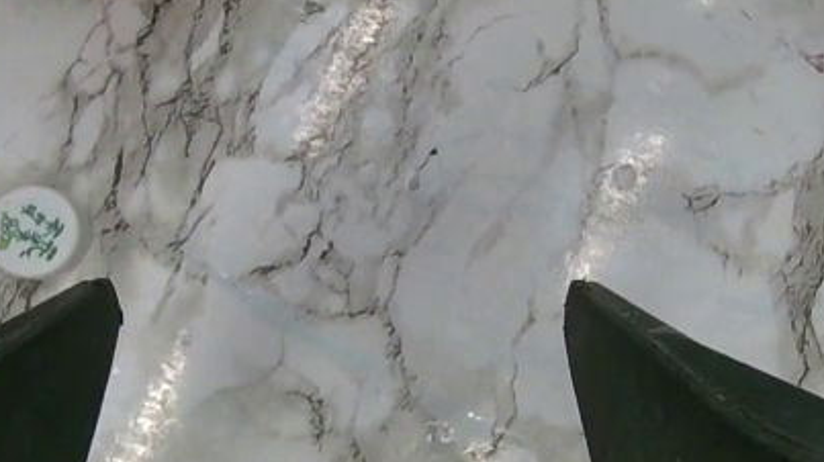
Operator: Does dragging the small round whitish cap seen at (31, 229) leftward take it away from the middle of the image?
Robot: yes
Operator: For a narrow frame that holds only half the photo, left or right, which half should go in so the small round whitish cap seen at (31, 229) is included?
Robot: left
